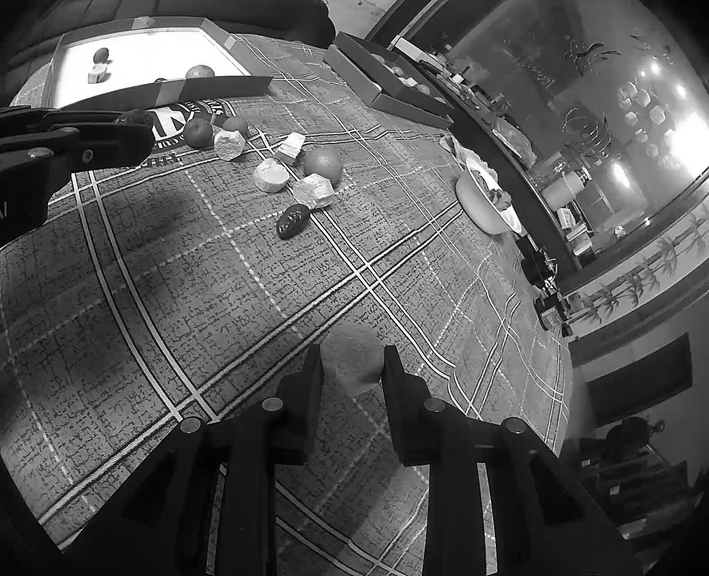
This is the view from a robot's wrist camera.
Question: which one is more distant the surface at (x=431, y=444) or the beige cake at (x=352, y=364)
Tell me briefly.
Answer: The beige cake at (x=352, y=364) is farther.

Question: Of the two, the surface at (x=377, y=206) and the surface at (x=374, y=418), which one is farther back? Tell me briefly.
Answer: Farther: the surface at (x=377, y=206)

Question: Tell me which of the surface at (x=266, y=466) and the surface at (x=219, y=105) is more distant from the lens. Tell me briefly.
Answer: That would be the surface at (x=219, y=105).

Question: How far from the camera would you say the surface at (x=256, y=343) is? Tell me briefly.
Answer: 14.1 centimetres or so.

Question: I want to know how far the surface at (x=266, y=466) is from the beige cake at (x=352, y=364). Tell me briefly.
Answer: Best guess: 5.4 centimetres.

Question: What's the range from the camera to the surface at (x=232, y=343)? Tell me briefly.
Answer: 13.3 centimetres or so.

